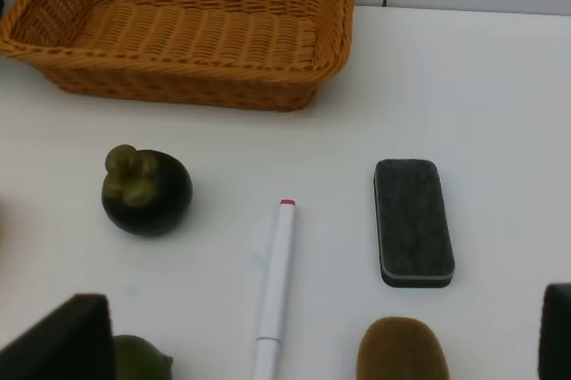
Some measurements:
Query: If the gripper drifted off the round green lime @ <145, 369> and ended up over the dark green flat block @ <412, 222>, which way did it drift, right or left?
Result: Right.
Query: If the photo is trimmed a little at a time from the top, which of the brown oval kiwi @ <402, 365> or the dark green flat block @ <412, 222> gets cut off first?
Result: The dark green flat block.
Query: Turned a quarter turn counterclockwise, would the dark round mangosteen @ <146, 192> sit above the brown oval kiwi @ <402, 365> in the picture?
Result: No.
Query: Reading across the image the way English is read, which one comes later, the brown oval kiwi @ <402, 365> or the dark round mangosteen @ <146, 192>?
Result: The brown oval kiwi.
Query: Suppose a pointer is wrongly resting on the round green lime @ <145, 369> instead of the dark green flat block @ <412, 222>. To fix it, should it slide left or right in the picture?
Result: Right.
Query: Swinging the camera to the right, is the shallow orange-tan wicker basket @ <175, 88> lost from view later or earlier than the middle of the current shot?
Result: Earlier.
